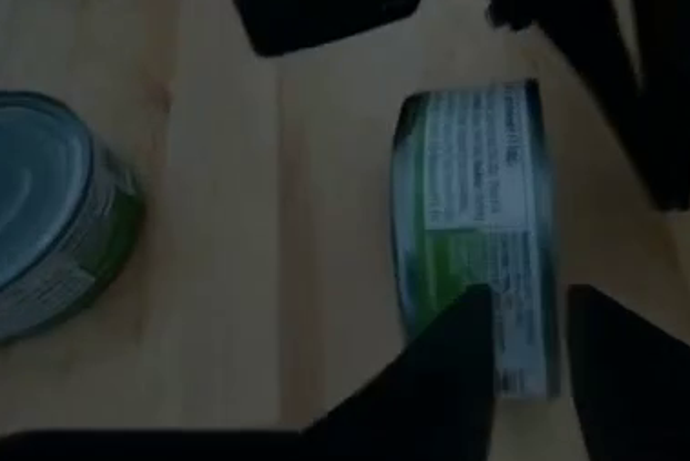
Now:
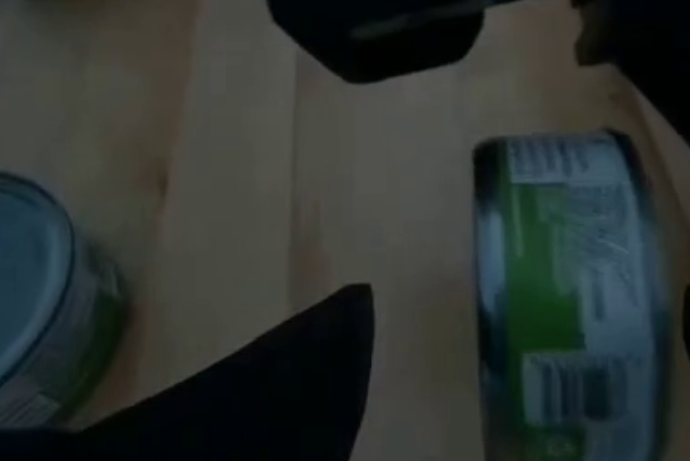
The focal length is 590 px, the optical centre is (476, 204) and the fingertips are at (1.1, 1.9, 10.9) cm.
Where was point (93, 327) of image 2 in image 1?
[115, 216]
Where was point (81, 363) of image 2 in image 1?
[108, 244]
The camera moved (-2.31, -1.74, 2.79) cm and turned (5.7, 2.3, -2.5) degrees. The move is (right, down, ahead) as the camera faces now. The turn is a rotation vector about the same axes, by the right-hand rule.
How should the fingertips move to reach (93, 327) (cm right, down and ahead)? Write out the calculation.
Same point in image 1: (115, 216)
Lens distortion: small
Without the rotation = (115, 216) rotated by (-5.7, -2.3, 2.5) degrees = (78, 259)
Shift in y = 259 - 327 = -68 px
Pixels from centre = 259 - 204 = 55 px
Depth = (focal length * move down - pixels from centre * move ahead) / shift = (590 * (-1.74) - 55 * 2.79) / (-68) = (-1026.6 - 153.45) / (-68) = -1180.05 / (-68) = 17.4 cm
Right of the camera = (x - centre x) * depth / focal length = (93 - 476) * 17.4 / 590 = -11.3 cm
Down from the camera = (y - centre y) * depth / focal length = (327 - 204) * 17.4 / 590 = 3.6 cm
Offset = (right, down, depth) - fingertips = (-11.3, 3.6, 17.4) - (1.1, 1.9, 10.9) = (-12.4, 1.7, 6.5) cm
Is that point where the fingertips would close? no
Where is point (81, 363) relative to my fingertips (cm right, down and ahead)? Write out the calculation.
Same point in image 1: (108, 244)
Lens distortion: small
Without the rotation = (108, 244) rotated by (-5.7, -2.3, 2.5) degrees = (67, 288)
Shift in y = 288 - 363 = -75 px
Pixels from centre = 288 - 204 = 84 px
Depth = (focal length * move down - pixels from centre * move ahead) / shift = (590 * (-1.74) - 84 * 2.79) / (-75) = (-1026.6 - 234.36) / (-75) = -1260.96 / (-75) = 16.8 cm
Right of the camera: about -11.4 cm
Down from the camera: about 4.6 cm
Offset = (right, down, depth) - fingertips = (-11.4, 4.6, 16.8) - (1.1, 1.9, 10.9) = (-12.5, 2.7, 5.9) cm
Is that point where the fingertips would close? no
